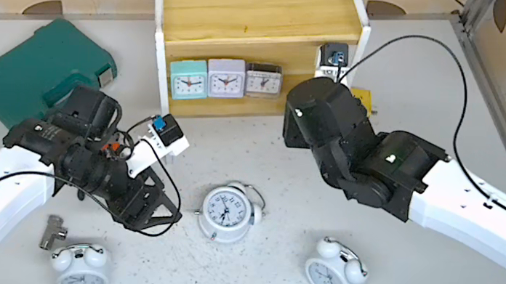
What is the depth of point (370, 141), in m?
0.598
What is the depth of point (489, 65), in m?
1.202
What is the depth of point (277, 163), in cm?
99.9
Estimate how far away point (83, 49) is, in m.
1.135
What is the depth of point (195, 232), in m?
0.913
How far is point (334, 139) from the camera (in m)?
0.591
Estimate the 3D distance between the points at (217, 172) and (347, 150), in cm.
43.6
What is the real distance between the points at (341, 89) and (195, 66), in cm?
32.1
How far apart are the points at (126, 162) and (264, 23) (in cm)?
27.5
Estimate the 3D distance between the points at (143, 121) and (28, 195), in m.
0.206
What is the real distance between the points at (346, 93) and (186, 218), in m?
0.452
